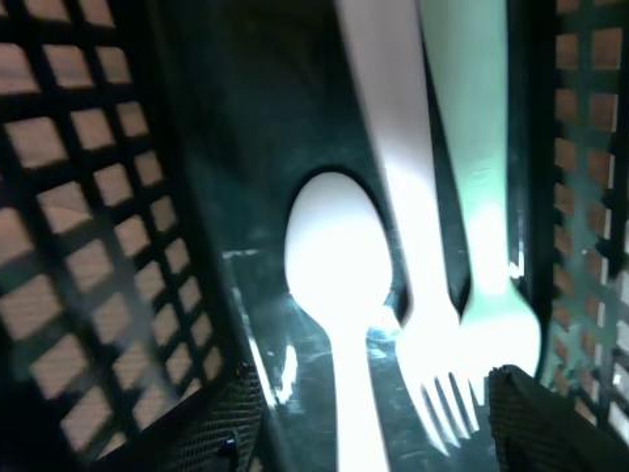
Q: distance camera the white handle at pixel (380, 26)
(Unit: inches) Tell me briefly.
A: 4.5 inches or so.
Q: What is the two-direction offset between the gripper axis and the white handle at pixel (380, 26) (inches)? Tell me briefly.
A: 0.2 inches to the right and 2.9 inches up.
